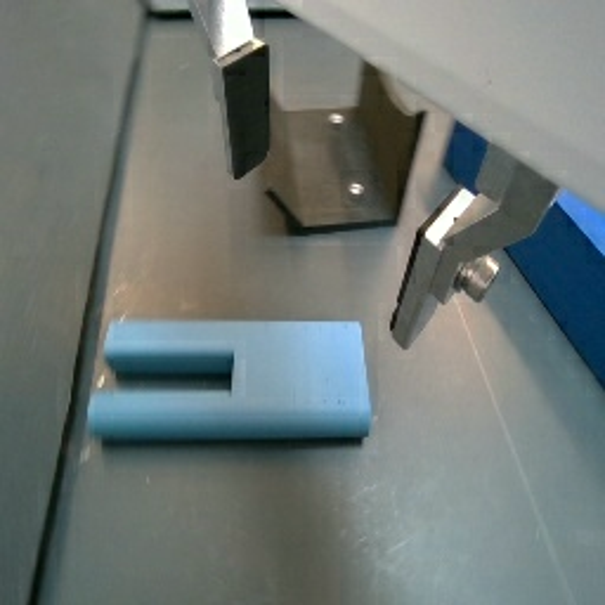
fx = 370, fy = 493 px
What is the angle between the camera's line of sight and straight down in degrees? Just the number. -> 38
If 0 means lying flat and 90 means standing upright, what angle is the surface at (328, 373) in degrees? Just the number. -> 1
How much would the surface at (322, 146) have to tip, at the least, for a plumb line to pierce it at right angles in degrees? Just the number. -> 0
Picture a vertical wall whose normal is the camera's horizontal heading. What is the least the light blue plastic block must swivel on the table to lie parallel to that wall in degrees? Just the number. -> 2
